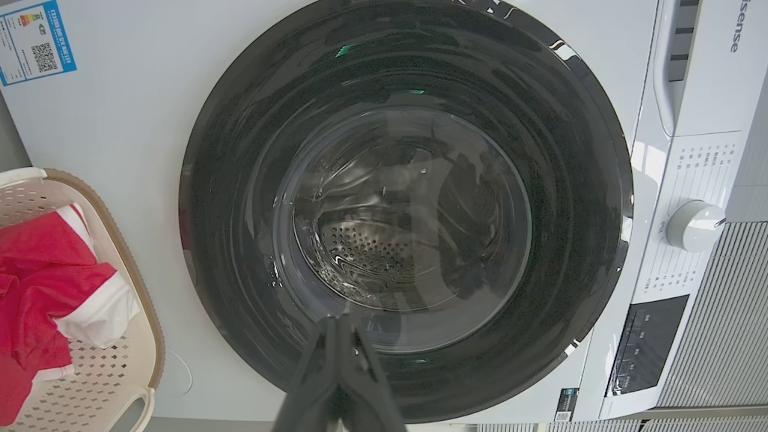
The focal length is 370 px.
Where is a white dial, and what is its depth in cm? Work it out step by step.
Location: (693, 226)
Opposite edges: (682, 248), (705, 201)
Span in pixels = √((705 - 682)² + (248 - 201)²) = 52 px
Real span ≈ 4.9 cm
Depth = focal length · real span / span in pixels = 370 · 4.9 / 52 = 34.9 cm
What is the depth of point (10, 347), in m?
0.317
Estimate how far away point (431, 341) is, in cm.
44.0
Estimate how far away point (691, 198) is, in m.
0.346
